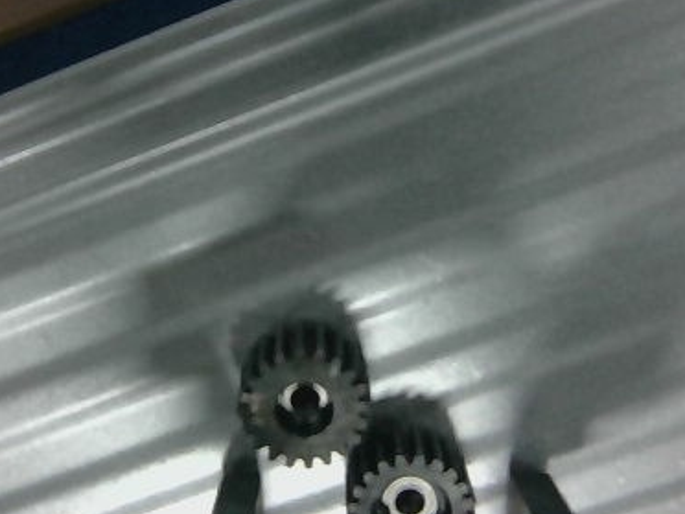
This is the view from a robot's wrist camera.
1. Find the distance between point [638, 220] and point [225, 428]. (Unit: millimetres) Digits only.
79
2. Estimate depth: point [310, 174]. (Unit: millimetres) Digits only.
140
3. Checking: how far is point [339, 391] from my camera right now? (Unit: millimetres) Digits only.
136
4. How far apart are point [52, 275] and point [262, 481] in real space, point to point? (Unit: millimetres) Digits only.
52
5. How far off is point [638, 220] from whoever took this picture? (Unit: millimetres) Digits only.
143
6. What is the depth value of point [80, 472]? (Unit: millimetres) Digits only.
154
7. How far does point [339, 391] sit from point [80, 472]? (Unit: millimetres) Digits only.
53
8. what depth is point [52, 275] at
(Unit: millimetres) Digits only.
143
